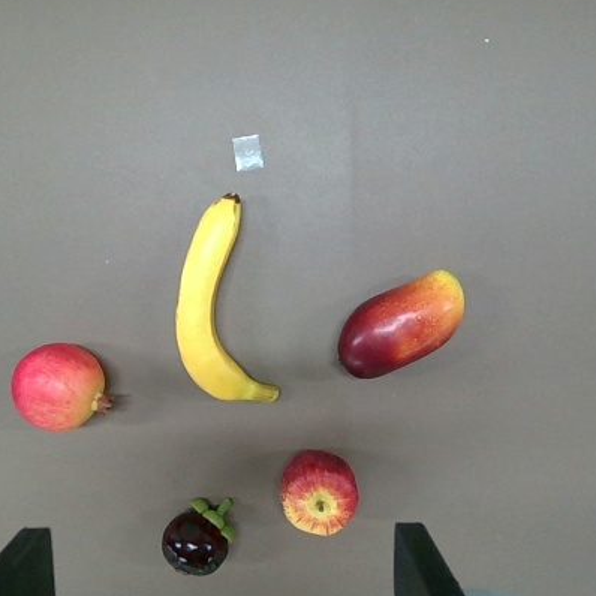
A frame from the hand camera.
(1) In the camera's view, which direction should the gripper travel to reach the apple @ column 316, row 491, left or right?
Solution: right
(2) If you number the objects in this photo along a horizontal line so that the apple gets a larger number than the banana, do you start counting from the right or left?
Solution: left
(3) Would it be wrong to say the gripper is to the left of the dark fruit @ column 196, row 536 in the wrist camera image?
Solution: yes
(4) After rotating the frame by 180°, which direction from the mango-like fruit @ column 403, row 324, left or right, would you look to find the dark fruit @ column 196, row 536?
Solution: right
(5) Which way must the camera pan, left or right, for the mango-like fruit @ column 403, row 324 to leave the frame without ever passing the middle?
Solution: left
